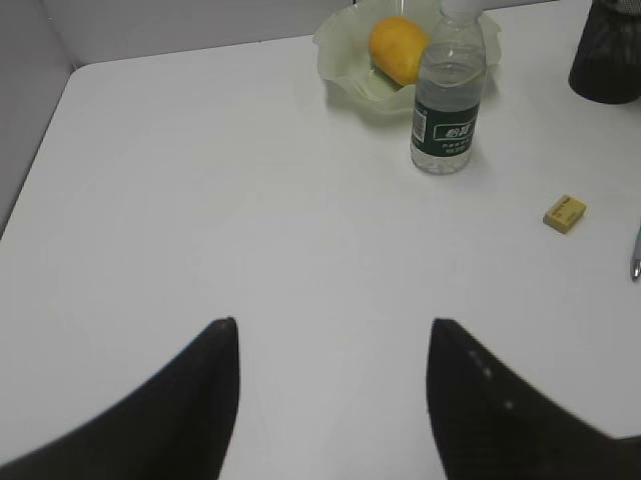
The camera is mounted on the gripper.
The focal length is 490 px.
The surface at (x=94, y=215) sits 49 centimetres from the camera.
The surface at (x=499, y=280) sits 40 centimetres from the camera.
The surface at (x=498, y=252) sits 42 centimetres from the camera.
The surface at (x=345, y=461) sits 32 centimetres from the camera.
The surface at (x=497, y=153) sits 50 centimetres from the camera.
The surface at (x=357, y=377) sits 36 centimetres from the camera.
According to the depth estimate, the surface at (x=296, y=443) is 33 centimetres from the camera.
